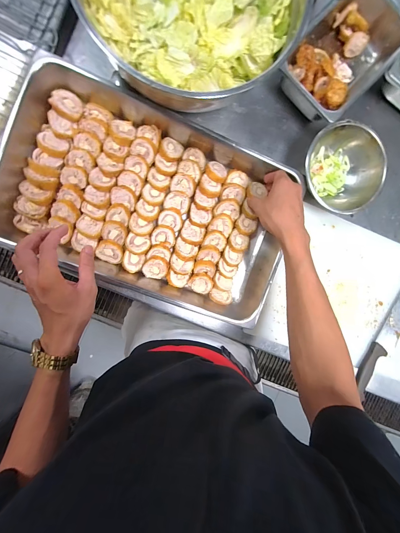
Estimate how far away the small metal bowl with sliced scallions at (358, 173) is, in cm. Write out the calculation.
Endpoints: (347, 120), (346, 215)
True size: about 19.7 cm
Size in pixels = sqrt((347 - 346)^2 + (215 - 120)^2) = 95 px
Focal length: about 240 px
Depth = focal length * true size / size in pixels = 240 * 19.7 / 95 = 49.8 cm
